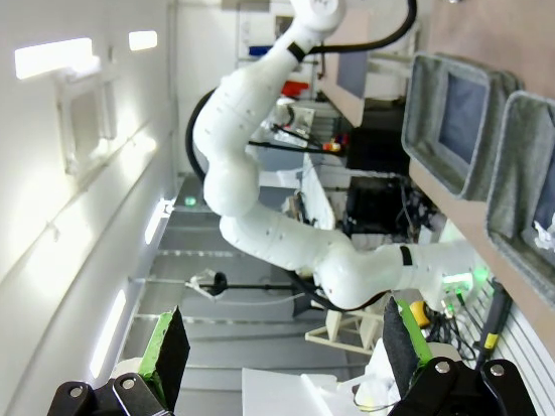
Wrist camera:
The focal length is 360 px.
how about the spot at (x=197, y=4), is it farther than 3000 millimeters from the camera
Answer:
Yes
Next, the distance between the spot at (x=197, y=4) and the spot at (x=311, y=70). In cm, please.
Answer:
223 centimeters
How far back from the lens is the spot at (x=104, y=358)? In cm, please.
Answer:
280 centimeters
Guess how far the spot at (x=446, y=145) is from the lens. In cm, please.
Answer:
74 centimeters
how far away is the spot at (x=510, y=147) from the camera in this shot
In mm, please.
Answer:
441 millimeters
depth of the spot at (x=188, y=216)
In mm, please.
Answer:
5332 millimeters
